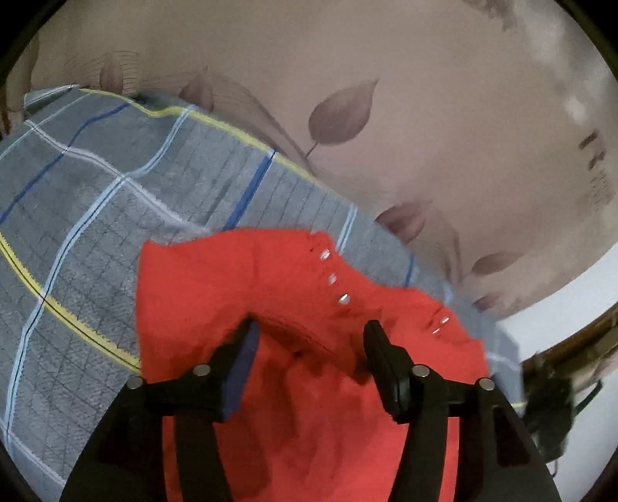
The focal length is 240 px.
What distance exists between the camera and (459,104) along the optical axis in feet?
0.50

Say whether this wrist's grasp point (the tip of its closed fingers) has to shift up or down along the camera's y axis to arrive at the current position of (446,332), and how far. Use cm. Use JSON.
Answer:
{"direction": "down", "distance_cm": 5.6}

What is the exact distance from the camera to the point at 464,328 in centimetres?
31.1

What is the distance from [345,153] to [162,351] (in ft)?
0.79

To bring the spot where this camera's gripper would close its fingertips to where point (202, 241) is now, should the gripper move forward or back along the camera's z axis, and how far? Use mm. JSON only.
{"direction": "forward", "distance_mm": 29}

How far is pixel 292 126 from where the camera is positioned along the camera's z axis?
8.60 inches

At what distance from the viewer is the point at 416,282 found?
0.933 ft

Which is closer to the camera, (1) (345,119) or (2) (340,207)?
(1) (345,119)

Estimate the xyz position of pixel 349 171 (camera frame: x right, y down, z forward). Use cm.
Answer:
(4.5, -10.0, 25.2)

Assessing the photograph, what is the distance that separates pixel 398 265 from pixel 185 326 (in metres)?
0.24

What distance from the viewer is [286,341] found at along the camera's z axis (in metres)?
0.14

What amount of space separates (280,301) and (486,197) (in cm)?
24.7

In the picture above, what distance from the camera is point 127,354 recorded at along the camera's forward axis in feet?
0.33

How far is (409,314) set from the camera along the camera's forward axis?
0.23m

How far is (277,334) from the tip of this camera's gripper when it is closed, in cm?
2.5

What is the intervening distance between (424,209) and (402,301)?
0.369 feet

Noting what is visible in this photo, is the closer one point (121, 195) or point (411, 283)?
point (121, 195)

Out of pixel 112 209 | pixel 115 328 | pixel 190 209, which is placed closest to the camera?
pixel 115 328

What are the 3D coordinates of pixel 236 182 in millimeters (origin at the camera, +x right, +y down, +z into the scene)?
(-67, -70, 200)

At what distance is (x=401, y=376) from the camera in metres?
0.07

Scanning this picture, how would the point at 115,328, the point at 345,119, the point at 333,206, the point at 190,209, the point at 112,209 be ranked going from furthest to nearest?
the point at 333,206, the point at 345,119, the point at 190,209, the point at 112,209, the point at 115,328

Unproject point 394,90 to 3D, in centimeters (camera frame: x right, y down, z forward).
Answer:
(7.8, -15.7, 16.8)

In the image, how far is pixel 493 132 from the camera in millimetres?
155

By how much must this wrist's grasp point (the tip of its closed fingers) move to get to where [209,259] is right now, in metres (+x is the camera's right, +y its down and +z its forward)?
(-0.069, -0.036, 0.022)

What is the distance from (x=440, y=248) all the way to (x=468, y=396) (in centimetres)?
26.4

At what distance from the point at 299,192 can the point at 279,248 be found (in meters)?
0.07
